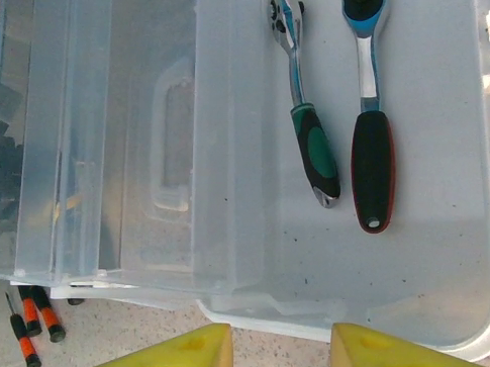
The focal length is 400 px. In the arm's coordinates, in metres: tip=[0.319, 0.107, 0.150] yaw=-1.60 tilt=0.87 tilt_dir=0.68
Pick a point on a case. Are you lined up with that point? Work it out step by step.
Case: at (435, 254)
Going straight down, the gripper lands at: (446, 297)
Error right in the image ≈ -0.004 m
Error up in the image ≈ 0.022 m
Image right, in the arm's axes = (cos(yaw), sin(yaw)) = (cos(-1.60), sin(-1.60)) = (-0.029, -1.000)
Image up, in the arm's axes = (-sin(yaw), cos(yaw)) = (1.000, -0.029)
Move = error right × image right + error up × image up = -0.004 × (-0.029, -1.000) + 0.022 × (1.000, -0.029) = (0.022, 0.003) m
New position = tip + move = (0.319, 0.107) + (0.022, 0.003) = (0.341, 0.110) m
Distance to move = √(0.022² + 0.003²) = 0.022 m
Lined up (within 0.02 m)? 0.022 ≥ 0.02, so no
